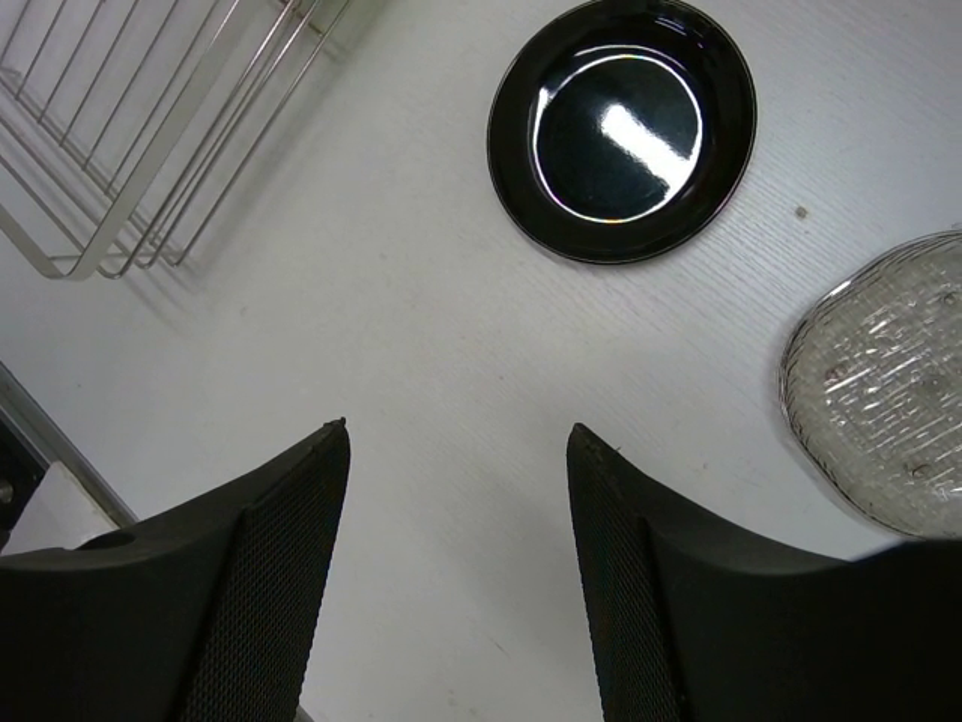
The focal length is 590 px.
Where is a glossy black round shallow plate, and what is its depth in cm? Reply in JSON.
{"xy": [623, 127], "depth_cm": 34.4}
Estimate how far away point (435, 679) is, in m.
0.408
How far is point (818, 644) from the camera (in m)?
0.045
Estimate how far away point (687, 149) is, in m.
0.333
